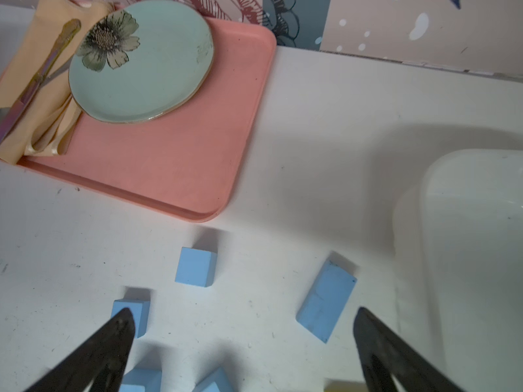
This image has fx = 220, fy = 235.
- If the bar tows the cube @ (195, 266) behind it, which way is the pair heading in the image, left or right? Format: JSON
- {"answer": "right"}
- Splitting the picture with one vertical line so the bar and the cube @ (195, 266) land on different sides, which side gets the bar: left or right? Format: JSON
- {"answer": "right"}
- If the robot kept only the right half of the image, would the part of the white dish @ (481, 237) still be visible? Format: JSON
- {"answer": "yes"}
